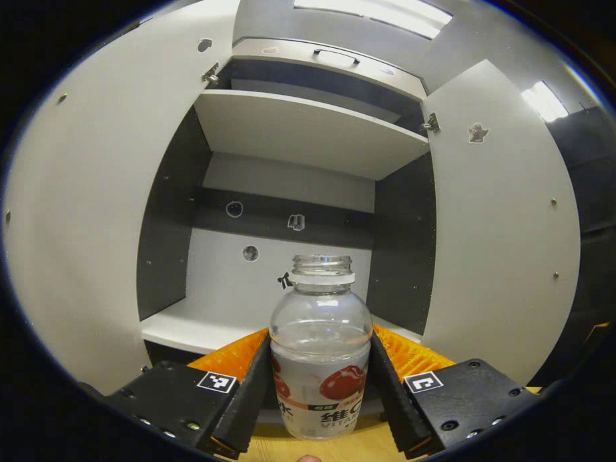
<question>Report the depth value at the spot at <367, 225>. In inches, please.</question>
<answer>Close to 22 in.</answer>
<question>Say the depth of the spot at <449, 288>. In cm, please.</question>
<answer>27 cm from the camera.</answer>
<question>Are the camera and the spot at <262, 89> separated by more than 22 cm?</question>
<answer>Yes.</answer>
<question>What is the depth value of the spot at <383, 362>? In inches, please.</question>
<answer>Approximately 3 in.</answer>
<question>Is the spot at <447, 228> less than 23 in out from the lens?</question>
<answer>Yes.</answer>
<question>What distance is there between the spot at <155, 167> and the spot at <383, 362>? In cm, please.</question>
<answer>Roughly 33 cm.</answer>
